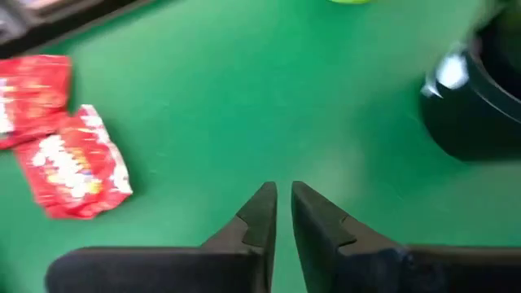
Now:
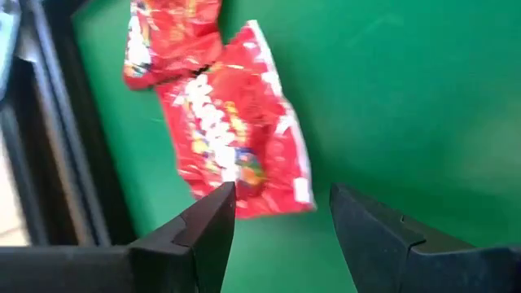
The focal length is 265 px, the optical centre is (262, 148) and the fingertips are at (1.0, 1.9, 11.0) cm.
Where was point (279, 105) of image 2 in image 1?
[109, 146]
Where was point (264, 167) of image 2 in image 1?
[102, 181]
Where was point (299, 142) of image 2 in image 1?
[121, 162]
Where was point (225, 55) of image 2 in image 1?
[70, 123]
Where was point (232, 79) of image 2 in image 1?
[77, 135]
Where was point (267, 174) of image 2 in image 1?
[104, 185]
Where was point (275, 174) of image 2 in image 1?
[109, 184]
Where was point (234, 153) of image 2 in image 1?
[82, 176]
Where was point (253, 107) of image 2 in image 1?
[93, 149]
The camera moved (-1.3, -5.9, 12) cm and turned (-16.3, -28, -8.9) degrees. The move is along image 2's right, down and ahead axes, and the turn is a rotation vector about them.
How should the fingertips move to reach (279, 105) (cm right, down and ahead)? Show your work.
In image 1: (109, 146)
Lens distortion: small
Without the rotation = (109, 146) rotated by (16.3, 28, 8.9) degrees = (257, 60)
Disparity in y = 60 − 105 = -45 px
Pixels from centre = 60 − 148 = -88 px
Depth = (focal length × move down − pixels from centre × move ahead) ÷ disparity = (265 × (-5.9) − (-88) × 12) ÷ (-45) = (-1563.5 − (-1056)) ÷ (-45) = -507.5 ÷ (-45) = 11.3 cm
Right of the camera = (x − centre x) × depth ÷ focal length = (279 − 262) × 11.3 ÷ 265 = 0.7 cm
Down from the camera = (y − centre y) × depth ÷ focal length = (105 − 148) × 11.3 ÷ 265 = -1.8 cm
From the fingertips = (right, down, depth) − fingertips = (0.7, -1.8, 11.3) − (1.0, 1.9, 11.0) = (-0.3, -3.7, 0.3) cm
If I closed now, would that point be between the fingertips? no
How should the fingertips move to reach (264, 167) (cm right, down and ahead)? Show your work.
In image 1: (102, 181)
Lens distortion: small
Without the rotation = (102, 181) rotated by (16.3, 28, 8.9) degrees = (250, 92)
Disparity in y = 92 − 167 = -75 px
Pixels from centre = 92 − 148 = -56 px
Depth = (focal length × move down − pixels from centre × move ahead) ÷ disparity = (265 × (-5.9) − (-56) × 12) ÷ (-75) = (-1563.5 − (-672)) ÷ (-75) = -891.5 ÷ (-75) = 11.9 cm
Right of the camera = (x − centre x) × depth ÷ focal length = (264 − 262) × 11.9 ÷ 265 = 0.1 cm
Down from the camera = (y − centre y) × depth ÷ focal length = (167 − 148) × 11.9 ÷ 265 = 0.9 cm
From the fingertips = (right, down, depth) − fingertips = (0.1, 0.9, 11.9) − (1.0, 1.9, 11.0) = (-0.9, -1.0, 0.9) cm
If I closed now, would that point be between the fingertips? maybe
